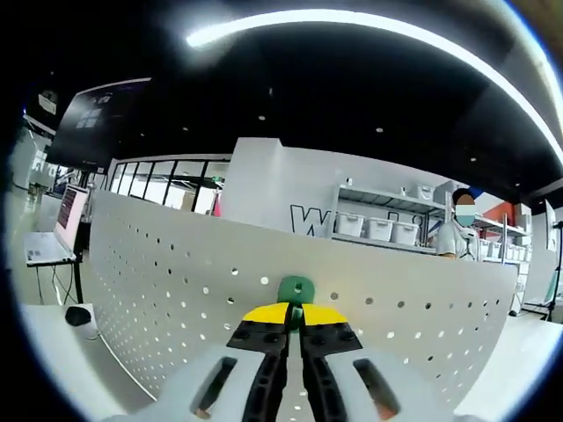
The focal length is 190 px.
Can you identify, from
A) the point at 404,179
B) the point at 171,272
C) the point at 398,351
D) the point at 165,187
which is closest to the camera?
the point at 398,351

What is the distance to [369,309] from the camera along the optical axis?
0.111m

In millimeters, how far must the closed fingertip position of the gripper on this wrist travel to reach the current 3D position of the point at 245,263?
50

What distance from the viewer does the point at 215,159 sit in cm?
363.0

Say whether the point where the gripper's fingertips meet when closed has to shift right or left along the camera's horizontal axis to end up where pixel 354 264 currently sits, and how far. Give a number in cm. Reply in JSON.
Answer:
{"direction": "right", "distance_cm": 3.2}

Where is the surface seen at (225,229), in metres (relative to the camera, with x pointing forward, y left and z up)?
(0.143, 0.052, -0.011)

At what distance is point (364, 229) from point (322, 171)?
1119 mm

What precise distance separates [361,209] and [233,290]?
2.563 metres

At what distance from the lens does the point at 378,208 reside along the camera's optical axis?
2.455 meters

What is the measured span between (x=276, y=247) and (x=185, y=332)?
0.445ft

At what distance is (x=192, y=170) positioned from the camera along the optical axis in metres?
3.878

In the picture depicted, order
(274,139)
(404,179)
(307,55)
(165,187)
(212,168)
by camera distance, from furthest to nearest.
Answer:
(165,187)
(212,168)
(274,139)
(404,179)
(307,55)

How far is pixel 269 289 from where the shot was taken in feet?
0.421

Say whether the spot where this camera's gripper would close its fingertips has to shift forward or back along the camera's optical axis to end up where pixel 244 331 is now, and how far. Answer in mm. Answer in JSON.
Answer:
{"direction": "back", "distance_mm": 60}

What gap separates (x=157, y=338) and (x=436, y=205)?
2.679 metres

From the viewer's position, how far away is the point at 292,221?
2.612 meters

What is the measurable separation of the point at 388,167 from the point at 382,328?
293.6 centimetres

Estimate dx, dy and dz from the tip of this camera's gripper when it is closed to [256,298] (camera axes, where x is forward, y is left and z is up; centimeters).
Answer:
(0.2, 3.7, -0.7)

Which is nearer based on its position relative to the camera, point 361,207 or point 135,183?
point 361,207

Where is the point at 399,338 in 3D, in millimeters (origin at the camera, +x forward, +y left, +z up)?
(101, -83, -94)

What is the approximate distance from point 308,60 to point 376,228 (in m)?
2.041

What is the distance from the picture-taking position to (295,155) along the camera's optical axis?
2844 mm

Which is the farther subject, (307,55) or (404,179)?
(404,179)

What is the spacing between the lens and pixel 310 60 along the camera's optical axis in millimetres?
1497

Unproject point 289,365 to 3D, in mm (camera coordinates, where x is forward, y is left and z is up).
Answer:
(115, 1, -121)

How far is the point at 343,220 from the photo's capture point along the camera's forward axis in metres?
1.992

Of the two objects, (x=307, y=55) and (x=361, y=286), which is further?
(x=307, y=55)
